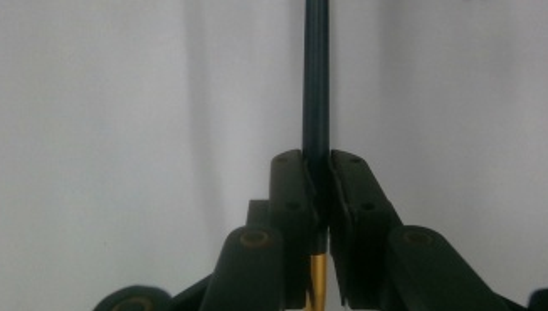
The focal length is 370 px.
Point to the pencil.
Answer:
(315,66)

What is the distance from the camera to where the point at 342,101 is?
0.168 metres

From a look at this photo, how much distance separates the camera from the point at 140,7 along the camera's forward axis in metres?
0.166

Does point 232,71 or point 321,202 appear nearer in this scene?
point 321,202

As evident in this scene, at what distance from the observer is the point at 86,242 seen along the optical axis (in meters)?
0.159

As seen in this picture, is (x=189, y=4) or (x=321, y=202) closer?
(x=321, y=202)

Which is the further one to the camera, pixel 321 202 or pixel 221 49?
pixel 221 49

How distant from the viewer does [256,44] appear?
6.61 inches

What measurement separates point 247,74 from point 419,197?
9.7 cm

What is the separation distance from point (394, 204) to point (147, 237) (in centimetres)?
11.2

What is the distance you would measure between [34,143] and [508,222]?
0.219 m

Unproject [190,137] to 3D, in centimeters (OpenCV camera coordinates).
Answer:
(-3.7, -0.8, 16.4)

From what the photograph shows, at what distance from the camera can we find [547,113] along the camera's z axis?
0.567ft

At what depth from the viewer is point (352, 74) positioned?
16.9 centimetres

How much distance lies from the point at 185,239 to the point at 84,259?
1.74 inches

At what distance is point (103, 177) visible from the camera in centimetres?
16.1

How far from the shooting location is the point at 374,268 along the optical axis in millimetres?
71

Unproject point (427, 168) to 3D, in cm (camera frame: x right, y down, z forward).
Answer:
(7.2, 0.6, 16.9)
